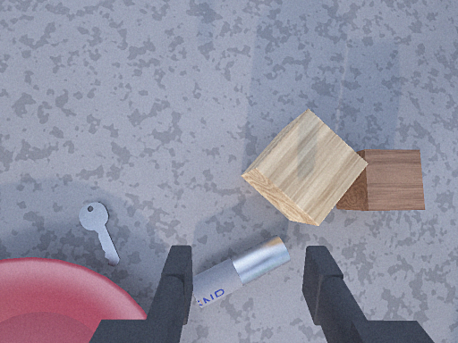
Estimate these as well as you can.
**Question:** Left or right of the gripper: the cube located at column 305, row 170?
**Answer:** Right

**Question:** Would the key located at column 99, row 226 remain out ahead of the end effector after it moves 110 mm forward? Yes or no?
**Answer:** No

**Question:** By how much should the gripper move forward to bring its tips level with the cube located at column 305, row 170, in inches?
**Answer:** 1.8 in

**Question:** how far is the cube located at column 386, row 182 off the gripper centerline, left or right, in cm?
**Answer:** Right by 9.7 cm

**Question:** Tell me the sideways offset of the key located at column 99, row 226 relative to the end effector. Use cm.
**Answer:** Left by 10.0 cm

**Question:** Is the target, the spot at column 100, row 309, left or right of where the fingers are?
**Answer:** Left

